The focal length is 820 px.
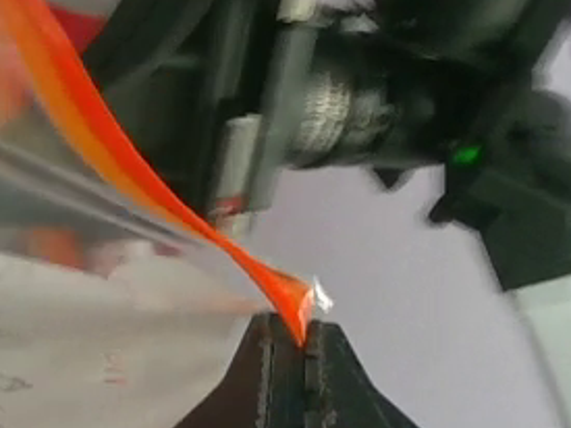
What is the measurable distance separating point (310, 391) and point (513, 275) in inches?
10.25

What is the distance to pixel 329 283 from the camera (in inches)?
33.96

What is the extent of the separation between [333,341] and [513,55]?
21.9 centimetres

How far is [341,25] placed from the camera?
0.303 meters

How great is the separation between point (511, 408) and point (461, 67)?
623mm

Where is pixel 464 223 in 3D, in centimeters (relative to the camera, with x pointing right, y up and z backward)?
(7.3, -0.4, -33.3)

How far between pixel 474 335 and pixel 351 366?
760mm

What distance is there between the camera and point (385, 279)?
84.8cm

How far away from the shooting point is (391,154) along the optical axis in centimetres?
32.6

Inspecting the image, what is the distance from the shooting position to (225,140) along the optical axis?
0.888ft

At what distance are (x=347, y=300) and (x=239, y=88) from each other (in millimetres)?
609

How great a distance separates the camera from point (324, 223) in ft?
2.776

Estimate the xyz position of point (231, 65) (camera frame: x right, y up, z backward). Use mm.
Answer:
(-17, 48, -268)

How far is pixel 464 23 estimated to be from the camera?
0.298 meters

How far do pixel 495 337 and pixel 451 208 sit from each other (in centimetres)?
54.7

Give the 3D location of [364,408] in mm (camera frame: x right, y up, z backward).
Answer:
(9, -23, -96)

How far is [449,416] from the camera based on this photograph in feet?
2.861

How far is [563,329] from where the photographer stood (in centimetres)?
36.2
